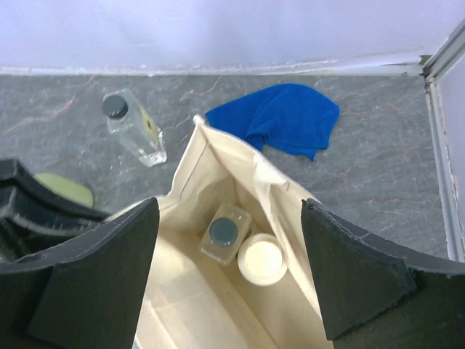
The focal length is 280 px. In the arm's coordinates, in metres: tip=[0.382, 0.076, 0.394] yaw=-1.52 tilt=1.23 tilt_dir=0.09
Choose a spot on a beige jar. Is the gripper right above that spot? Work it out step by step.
Beige jar: at (261, 259)
Where the gripper would land: (249, 247)
Error right in the picture ~ 0.016 m
Error up in the picture ~ -0.016 m
Picture right, in the arm's axes = (cos(yaw), sin(yaw)) = (cos(-1.52), sin(-1.52)) = (0.051, -0.999)
Picture up, in the arm's axes = (-sin(yaw), cos(yaw)) = (0.999, 0.051)
Move = error right * picture right + error up * picture up = 0.016 * (0.051, -0.999) + (-0.016) * (0.999, 0.051) = (-0.015, -0.017) m
Target = tip + move = (0.382, 0.076) + (-0.015, -0.017) = (0.367, 0.059) m
Distance to move = sqrt((-0.015)**2 + (-0.017)**2) = 0.023 m
Lined up (within 0.02 m)? 0.023 >= 0.02, so no
